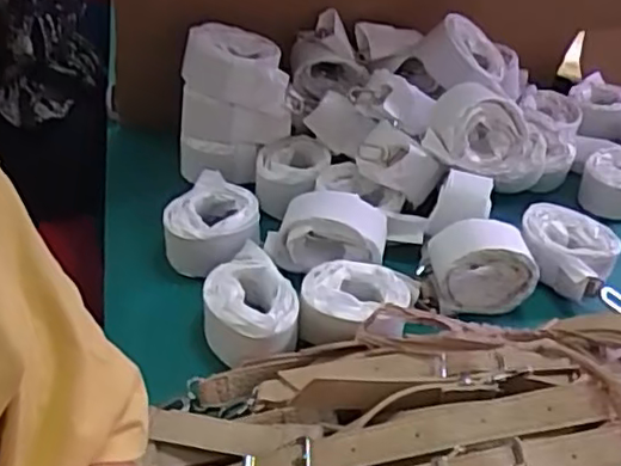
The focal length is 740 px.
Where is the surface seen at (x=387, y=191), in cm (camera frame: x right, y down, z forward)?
(7.8, -4.2, 74.3)

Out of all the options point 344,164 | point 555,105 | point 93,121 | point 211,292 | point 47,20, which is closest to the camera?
point 211,292

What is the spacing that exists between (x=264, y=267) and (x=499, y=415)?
25.3cm

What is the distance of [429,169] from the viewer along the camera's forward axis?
717mm

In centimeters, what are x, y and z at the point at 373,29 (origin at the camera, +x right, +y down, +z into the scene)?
(7.3, -23.6, 85.0)

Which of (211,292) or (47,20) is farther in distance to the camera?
(47,20)

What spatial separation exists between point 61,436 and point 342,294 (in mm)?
304

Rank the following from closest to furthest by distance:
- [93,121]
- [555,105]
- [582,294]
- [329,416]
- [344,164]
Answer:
[329,416] → [582,294] → [344,164] → [555,105] → [93,121]

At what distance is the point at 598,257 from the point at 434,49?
0.29 metres

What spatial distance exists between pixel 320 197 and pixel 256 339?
6.87 inches

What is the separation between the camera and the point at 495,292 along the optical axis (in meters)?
0.66

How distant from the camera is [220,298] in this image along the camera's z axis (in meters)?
0.59

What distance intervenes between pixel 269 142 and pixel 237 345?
0.29 metres

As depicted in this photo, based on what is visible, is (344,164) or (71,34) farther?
(71,34)

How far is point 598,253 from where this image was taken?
676mm

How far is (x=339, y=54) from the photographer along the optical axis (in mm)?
800

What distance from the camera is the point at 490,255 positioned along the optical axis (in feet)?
2.07

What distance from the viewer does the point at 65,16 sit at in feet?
3.39

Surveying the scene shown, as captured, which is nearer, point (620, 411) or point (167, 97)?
point (620, 411)

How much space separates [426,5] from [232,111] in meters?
0.69

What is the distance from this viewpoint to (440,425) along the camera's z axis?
0.44 metres

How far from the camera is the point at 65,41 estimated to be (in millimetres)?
1063

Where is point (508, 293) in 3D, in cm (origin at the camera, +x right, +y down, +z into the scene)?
(17.7, 5.4, 65.5)
